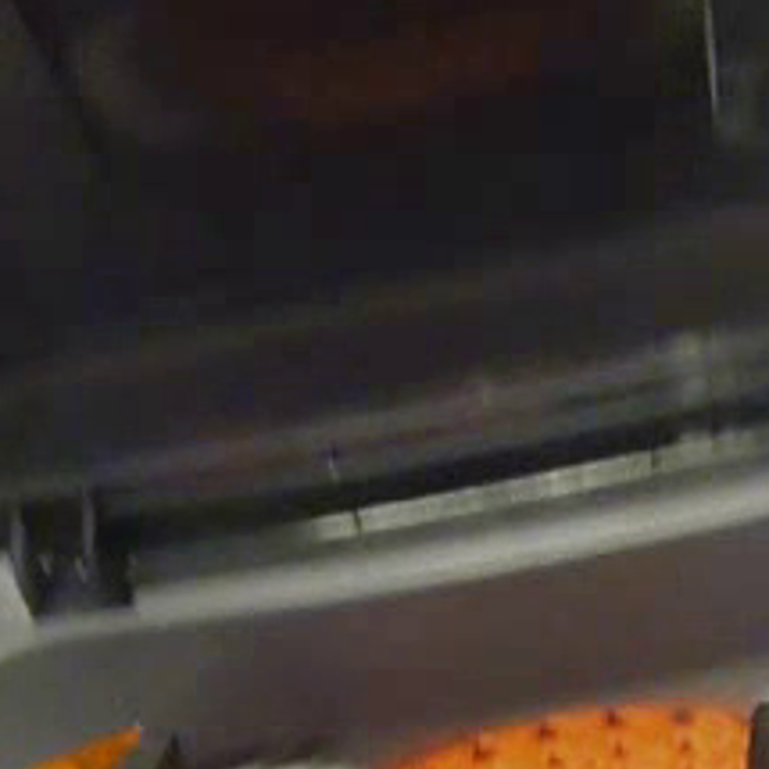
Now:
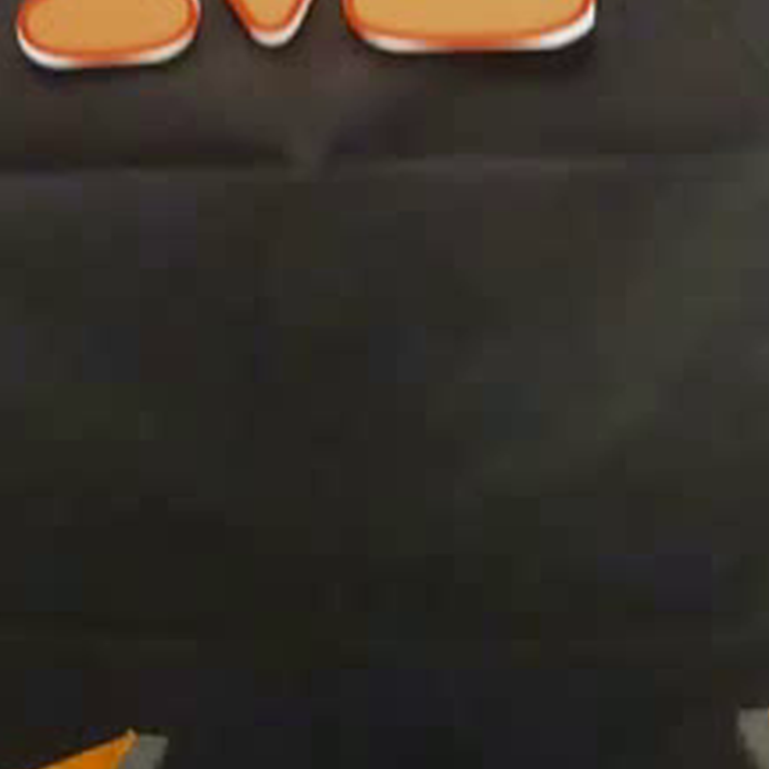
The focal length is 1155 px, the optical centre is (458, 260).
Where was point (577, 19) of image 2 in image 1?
out of view
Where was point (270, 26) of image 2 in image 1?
out of view
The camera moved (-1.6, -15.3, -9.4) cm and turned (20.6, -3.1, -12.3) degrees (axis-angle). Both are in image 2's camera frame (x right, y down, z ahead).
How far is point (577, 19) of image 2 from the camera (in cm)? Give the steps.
Same point in image 1: out of view, so can't triangulate
Depth by eye ≈ 71.2 cm
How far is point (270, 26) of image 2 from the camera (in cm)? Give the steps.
Same point in image 1: out of view, so can't triangulate
Depth by eye ≈ 70.7 cm
